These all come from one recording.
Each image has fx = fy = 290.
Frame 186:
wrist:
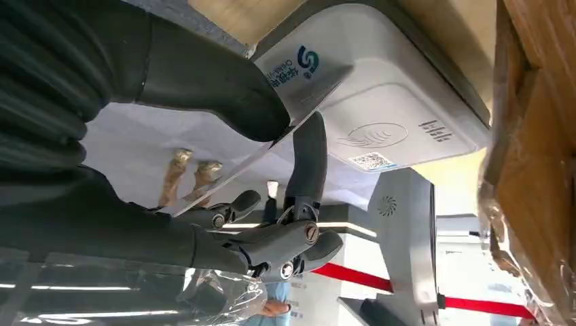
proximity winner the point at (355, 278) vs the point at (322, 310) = The point at (355, 278).
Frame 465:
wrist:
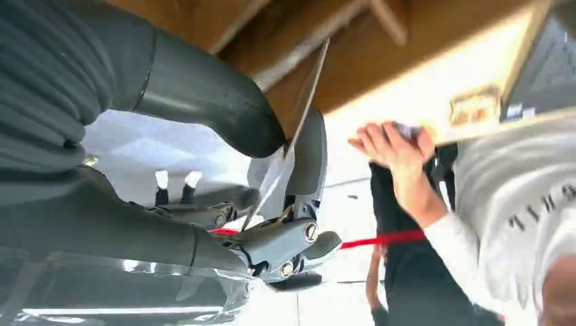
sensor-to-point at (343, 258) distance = 12.2 feet.
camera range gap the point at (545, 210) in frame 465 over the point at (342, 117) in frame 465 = 0.7 feet.
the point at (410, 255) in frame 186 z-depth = 3.8 feet.
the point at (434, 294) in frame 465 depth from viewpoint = 4.2 feet.
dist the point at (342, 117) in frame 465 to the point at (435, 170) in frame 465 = 2.3 feet.
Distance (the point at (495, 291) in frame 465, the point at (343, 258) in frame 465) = 10.3 feet.
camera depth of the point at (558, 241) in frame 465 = 2.1 feet.
